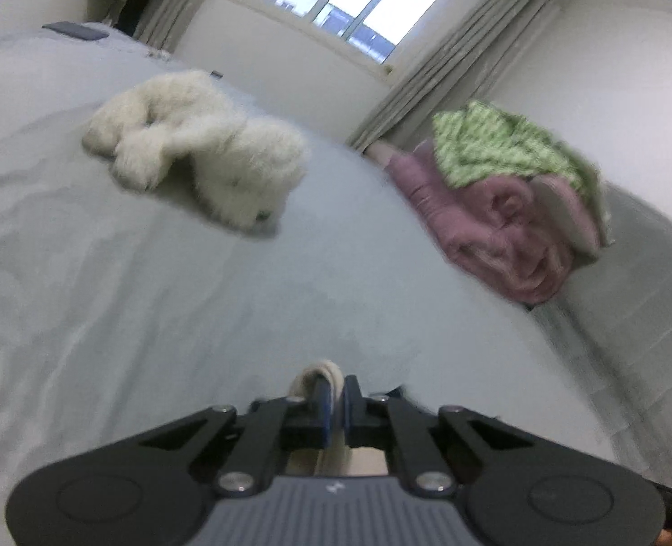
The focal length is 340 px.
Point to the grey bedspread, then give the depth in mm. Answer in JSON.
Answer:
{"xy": [157, 301], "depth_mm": 210}

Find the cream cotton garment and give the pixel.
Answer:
(335, 374)

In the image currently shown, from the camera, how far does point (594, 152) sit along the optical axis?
1.21 meters

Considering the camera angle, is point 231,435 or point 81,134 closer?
point 231,435

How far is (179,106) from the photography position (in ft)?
1.10

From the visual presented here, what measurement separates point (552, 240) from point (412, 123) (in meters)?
1.52

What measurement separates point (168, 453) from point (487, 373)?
19.41 inches

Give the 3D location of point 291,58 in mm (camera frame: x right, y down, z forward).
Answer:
(-293, -1446, 1915)

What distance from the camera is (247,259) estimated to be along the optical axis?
0.32 meters

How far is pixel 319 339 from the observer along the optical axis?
11.45 inches

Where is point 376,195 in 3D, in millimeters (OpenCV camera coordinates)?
(110, -214, 902)

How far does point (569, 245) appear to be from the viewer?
0.93 m

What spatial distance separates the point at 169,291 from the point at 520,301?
1041 mm

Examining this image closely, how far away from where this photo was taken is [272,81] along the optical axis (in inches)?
78.03

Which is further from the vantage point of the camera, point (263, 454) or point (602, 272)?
point (602, 272)

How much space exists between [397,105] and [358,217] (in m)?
1.73

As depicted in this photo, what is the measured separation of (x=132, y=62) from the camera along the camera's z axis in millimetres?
677

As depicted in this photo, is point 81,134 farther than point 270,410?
Yes

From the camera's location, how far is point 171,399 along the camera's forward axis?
163mm
